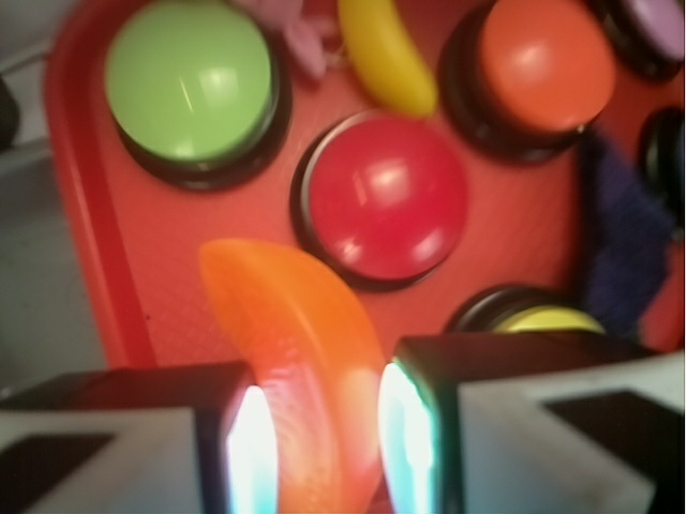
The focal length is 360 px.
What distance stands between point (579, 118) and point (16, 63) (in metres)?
0.29

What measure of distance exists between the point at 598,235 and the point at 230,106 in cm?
19.7

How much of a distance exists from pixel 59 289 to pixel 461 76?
23.3 cm

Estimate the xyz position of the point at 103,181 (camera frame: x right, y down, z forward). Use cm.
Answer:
(-11.4, -4.1, 17.5)

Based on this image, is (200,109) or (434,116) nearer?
(200,109)

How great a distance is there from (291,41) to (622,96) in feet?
0.65

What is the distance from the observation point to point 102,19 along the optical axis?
0.519 ft

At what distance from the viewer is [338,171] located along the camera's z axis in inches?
6.06

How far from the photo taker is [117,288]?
0.566ft

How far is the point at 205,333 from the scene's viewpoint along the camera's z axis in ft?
0.61

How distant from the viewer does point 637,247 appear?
0.18m

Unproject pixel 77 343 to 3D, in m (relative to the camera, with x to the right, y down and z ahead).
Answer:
(-0.133, 0.044, 0.182)

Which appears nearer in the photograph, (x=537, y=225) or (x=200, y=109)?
(x=200, y=109)

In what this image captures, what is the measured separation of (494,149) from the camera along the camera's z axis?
0.588ft

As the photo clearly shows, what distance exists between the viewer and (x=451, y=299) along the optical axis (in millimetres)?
193

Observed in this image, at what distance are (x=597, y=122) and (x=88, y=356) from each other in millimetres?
315

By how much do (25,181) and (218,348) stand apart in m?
0.14

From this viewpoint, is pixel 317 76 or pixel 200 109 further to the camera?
pixel 317 76

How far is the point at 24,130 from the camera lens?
0.17 meters

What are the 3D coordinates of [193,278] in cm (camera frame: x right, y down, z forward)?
(-6.9, 0.9, 18.3)

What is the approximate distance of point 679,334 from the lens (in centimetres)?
20.5
